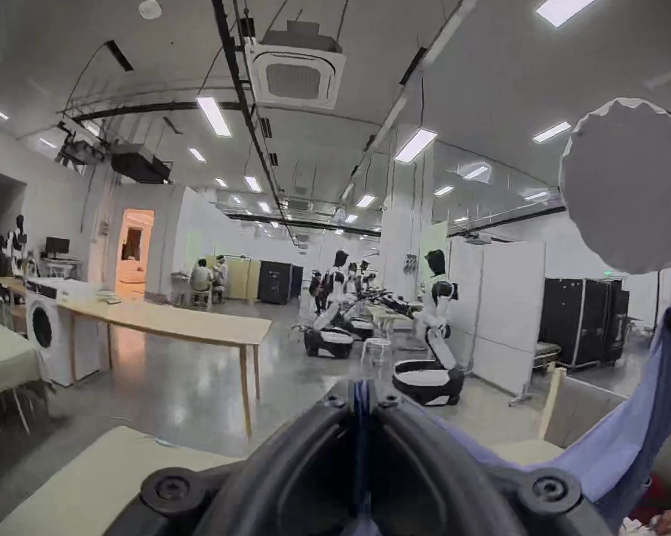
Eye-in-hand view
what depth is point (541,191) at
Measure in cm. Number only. 683.7
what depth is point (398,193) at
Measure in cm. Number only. 595.9
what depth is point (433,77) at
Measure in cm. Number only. 393.0
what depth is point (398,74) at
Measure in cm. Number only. 401.0
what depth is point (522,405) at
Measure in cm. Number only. 205.3
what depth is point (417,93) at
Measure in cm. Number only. 449.6
